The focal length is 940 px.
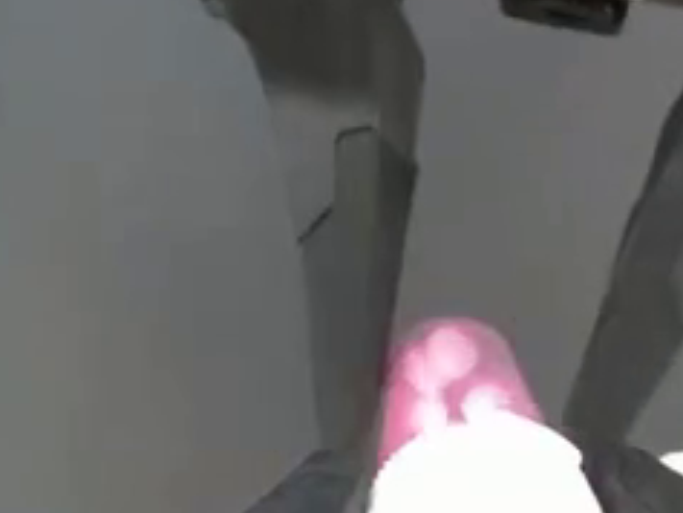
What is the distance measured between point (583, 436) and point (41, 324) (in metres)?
0.229

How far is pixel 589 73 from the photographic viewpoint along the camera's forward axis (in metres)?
0.380

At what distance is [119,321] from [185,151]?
65 mm

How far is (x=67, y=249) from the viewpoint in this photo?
1.055 ft

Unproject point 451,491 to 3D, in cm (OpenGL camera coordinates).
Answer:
(1.1, -2.4, -9.2)

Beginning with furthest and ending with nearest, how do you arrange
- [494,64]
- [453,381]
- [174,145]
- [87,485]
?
1. [494,64]
2. [174,145]
3. [87,485]
4. [453,381]

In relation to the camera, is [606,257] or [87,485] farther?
[606,257]

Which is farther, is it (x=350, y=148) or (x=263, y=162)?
(x=263, y=162)

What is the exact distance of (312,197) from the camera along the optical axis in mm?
132

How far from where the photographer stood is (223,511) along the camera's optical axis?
0.308 metres

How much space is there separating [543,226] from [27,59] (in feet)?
0.645

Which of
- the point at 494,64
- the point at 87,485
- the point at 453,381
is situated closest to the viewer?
the point at 453,381

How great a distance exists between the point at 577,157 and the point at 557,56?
0.043m

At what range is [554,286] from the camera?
35.3cm

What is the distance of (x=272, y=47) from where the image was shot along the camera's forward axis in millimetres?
129

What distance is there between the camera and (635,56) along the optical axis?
38.7 centimetres

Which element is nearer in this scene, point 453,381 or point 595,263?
point 453,381

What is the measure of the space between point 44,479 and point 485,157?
0.197 m

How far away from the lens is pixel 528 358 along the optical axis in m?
0.343

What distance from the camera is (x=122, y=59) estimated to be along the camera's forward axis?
343 millimetres

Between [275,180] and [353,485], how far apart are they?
0.258 m

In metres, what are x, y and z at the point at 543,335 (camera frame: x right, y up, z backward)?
(0.076, -0.030, -0.347)

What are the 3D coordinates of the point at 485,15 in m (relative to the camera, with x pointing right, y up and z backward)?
(0.058, 0.095, -0.377)
